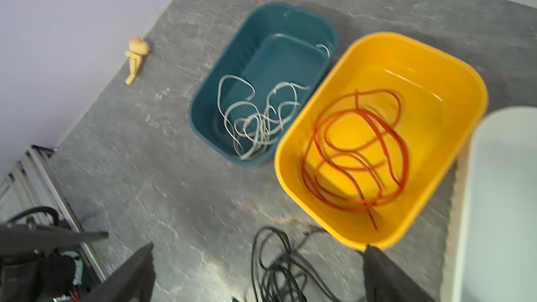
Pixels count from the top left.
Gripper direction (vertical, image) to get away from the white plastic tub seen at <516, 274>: up.
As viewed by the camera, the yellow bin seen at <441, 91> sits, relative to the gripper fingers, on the right.
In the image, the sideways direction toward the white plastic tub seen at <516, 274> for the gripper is right.
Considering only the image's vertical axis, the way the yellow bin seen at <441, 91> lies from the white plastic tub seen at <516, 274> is up.
